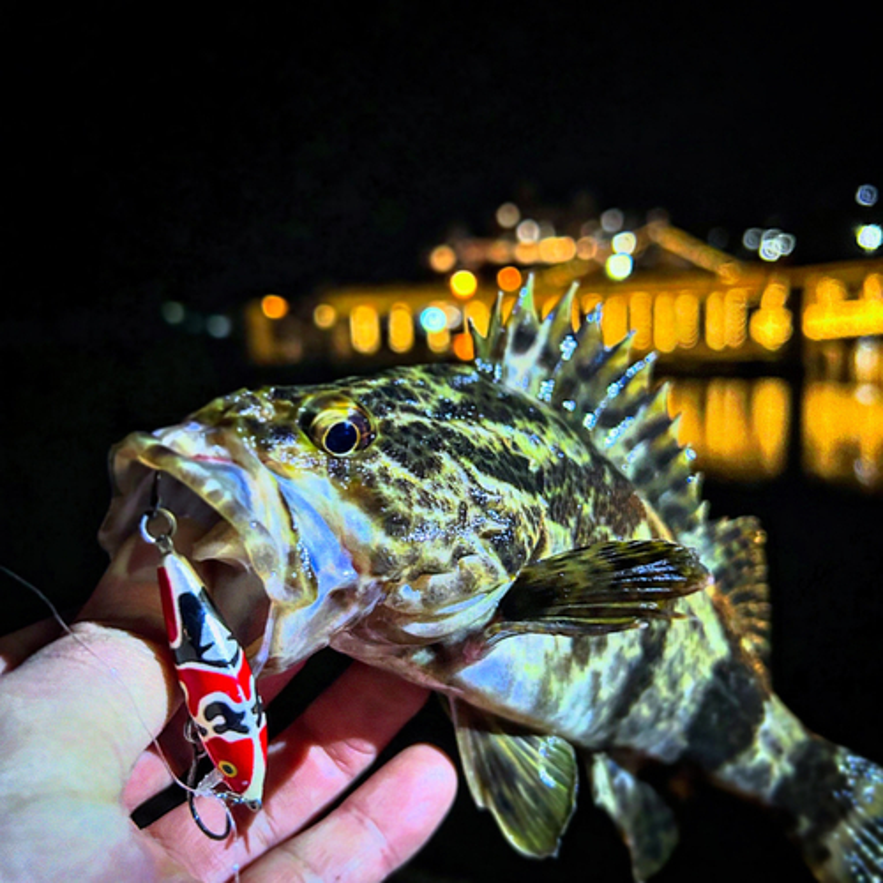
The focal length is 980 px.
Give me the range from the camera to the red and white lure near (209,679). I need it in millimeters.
166

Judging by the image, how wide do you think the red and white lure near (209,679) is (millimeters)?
12

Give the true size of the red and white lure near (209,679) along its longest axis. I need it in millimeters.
53

